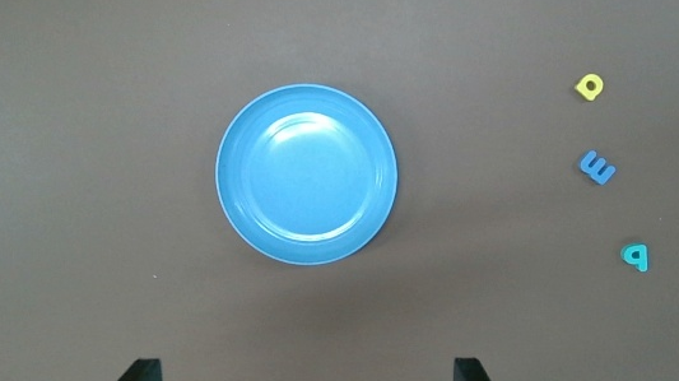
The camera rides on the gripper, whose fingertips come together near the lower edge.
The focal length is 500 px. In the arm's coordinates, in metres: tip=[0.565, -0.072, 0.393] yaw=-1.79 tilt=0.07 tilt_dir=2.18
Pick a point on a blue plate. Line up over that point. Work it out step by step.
Blue plate: pixel (307, 176)
Where the gripper would land: (349, 188)
Gap right in the picture: about -0.046 m
Gap up in the picture: about 0.014 m
Picture right, in the arm's axes = (cos(yaw), sin(yaw)) = (cos(-1.79), sin(-1.79)) = (-0.217, -0.976)
Picture up, in the arm's axes = (-sin(yaw), cos(yaw)) = (0.976, -0.217)
Move = gap right * picture right + gap up * picture up = -0.046 * (-0.217, -0.976) + 0.014 * (0.976, -0.217) = (0.024, 0.042) m
Goal = tip + move = (0.565, -0.072) + (0.024, 0.042) = (0.589, -0.030) m
Length of the move = sqrt(0.024^2 + 0.042^2) = 0.048 m
Lined up to begin with (within 0.02 m)? 0.048 >= 0.02, so no
